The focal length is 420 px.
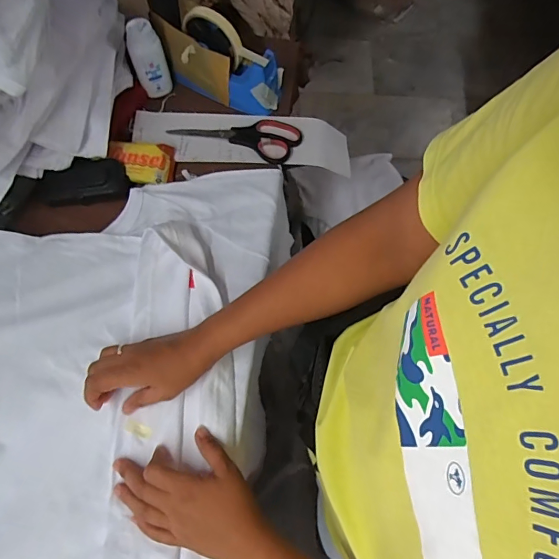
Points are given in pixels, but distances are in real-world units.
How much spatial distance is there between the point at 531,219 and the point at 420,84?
1.692m

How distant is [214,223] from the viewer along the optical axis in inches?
21.11

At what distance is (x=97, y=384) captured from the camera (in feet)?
1.354

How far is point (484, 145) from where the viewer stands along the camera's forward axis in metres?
0.246

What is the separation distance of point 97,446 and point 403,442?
35.1cm

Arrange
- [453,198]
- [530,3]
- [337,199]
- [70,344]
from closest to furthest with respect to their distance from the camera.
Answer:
[453,198] < [70,344] < [337,199] < [530,3]

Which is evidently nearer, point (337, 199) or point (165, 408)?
point (165, 408)

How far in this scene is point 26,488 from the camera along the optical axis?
41.9 cm

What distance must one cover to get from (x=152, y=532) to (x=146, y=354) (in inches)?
6.77

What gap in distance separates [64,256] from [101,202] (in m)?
0.092

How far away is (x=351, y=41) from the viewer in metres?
1.686

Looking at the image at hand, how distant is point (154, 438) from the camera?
45.3 cm

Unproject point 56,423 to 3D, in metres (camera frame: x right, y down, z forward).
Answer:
(-0.238, 0.154, 0.447)

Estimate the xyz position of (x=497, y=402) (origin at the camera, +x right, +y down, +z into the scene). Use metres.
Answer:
(0.099, 0.055, 0.189)

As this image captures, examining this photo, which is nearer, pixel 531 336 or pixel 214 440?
pixel 531 336

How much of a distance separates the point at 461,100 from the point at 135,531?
1726mm

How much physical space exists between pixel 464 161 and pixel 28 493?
19.33 inches

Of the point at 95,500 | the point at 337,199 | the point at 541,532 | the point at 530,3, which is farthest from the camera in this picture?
the point at 530,3

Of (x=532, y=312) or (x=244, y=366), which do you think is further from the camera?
(x=244, y=366)

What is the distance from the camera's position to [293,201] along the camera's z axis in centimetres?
92.4

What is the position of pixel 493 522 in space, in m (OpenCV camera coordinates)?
(0.091, 0.103, 0.178)

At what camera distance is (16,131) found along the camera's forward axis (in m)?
0.448

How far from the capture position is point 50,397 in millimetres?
453
